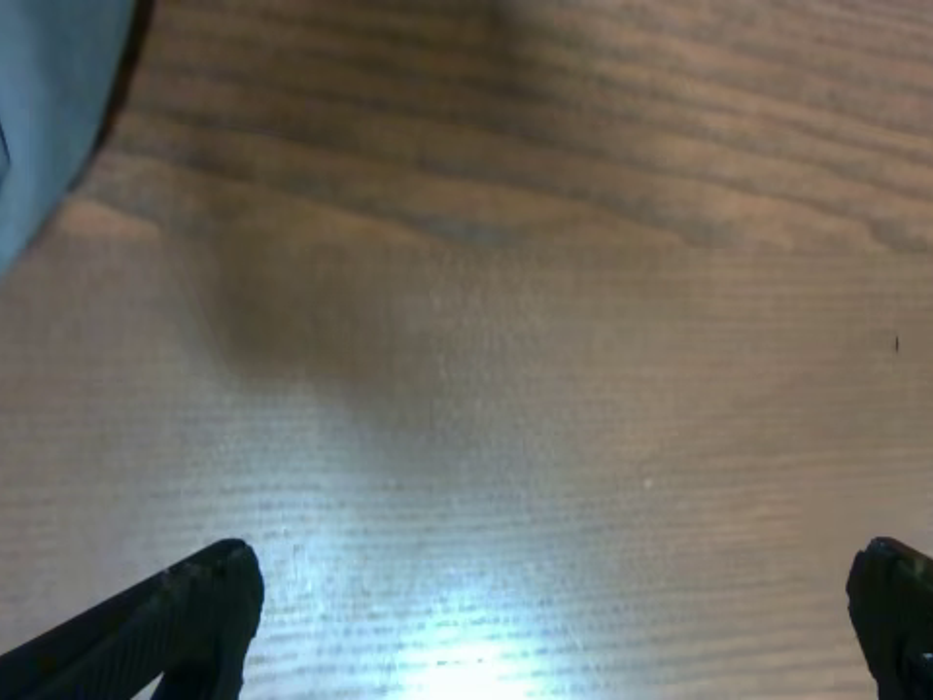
Looking through the wrist camera, the vertical separation between the gripper's forward line and the darker grey garment located at (24, 51) is 2.8 inches up.
Looking down the gripper's axis, the fingertips are behind the darker grey garment located at (24, 51) by 3.3 inches.
To reach the darker grey garment located at (24, 51), the hand has to go left.
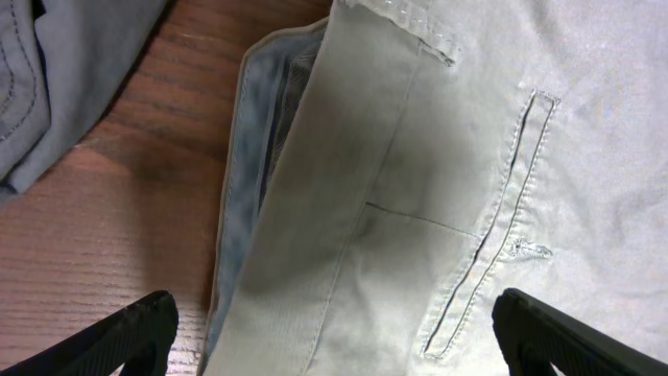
Looking through the wrist camera, the vertical separation between the gripper's forward line and the darker grey garment located at (70, 40) is 2.6 inches up.
Looking down the gripper's axis, the fingertips are behind the darker grey garment located at (70, 40) by 2.3 inches.
To reach the darker grey garment located at (70, 40), the hand has to go left.
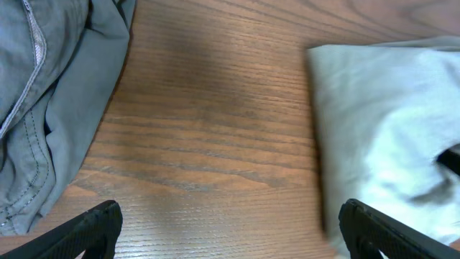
Looking through the wrist camera, the vertical separation between the gripper's forward line and the darker grey garment located at (65, 55) is 1.8 inches up.
Looking down the gripper's axis, the fingertips are behind the darker grey garment located at (65, 55) by 4.3 inches.
To reach the darker grey garment located at (65, 55), the hand has to go left.
